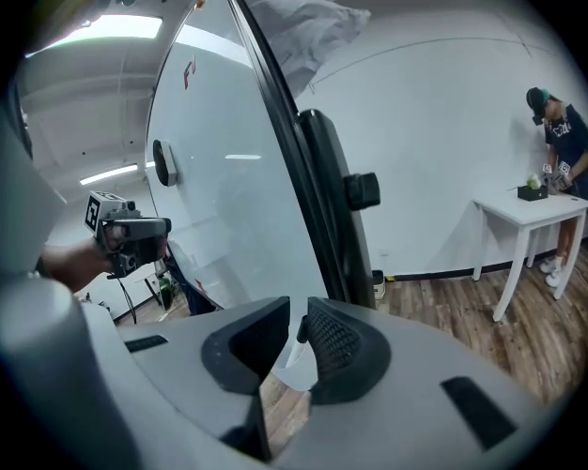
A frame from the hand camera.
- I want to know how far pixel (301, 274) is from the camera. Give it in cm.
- 14.8cm
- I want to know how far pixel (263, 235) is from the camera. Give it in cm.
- 15.8cm
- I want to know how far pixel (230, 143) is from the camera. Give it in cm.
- 13.4cm
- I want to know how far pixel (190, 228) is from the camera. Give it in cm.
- 31.9cm
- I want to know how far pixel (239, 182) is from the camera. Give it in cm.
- 14.8cm
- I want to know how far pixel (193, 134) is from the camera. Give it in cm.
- 17.0cm
